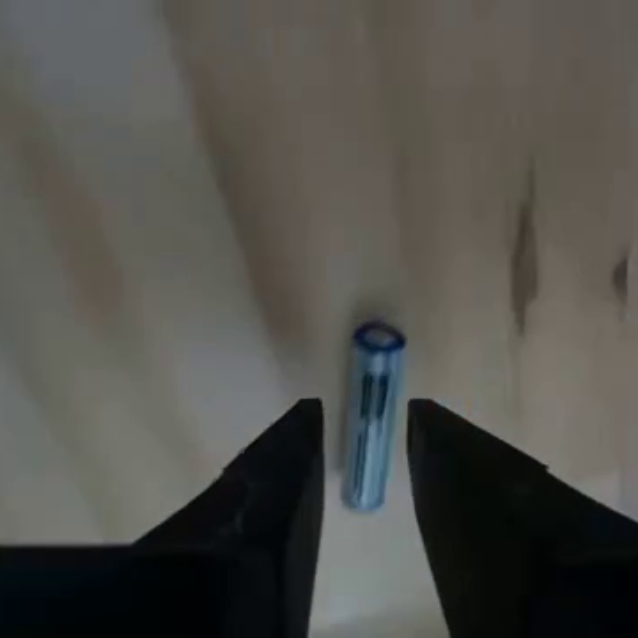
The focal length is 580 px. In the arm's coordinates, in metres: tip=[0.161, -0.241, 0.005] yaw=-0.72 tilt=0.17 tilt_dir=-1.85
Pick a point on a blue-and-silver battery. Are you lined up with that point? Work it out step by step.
Blue-and-silver battery: at (374, 408)
Spot straight below the gripper: (354, 390)
Gap right in the image ≈ 0.004 m
Gap up in the image ≈ -0.005 m
Image right, in the arm's axes = (cos(yaw), sin(yaw)) = (cos(-0.72), sin(-0.72)) = (0.752, -0.659)
Image up, in the arm's axes = (-sin(yaw), cos(yaw)) = (0.659, 0.752)
Move = gap right × image right + gap up × image up = 0.004 × (0.752, -0.659) + (-0.005) × (0.659, 0.752) = (0.000, -0.006) m
New position = tip + move = (0.161, -0.241) + (0.000, -0.006) = (0.161, -0.247) m
Length of the move = √(0.000² + (-0.006)²) = 0.006 m
Lined up (within 0.02 m)? 0.006 < 0.02, so yes
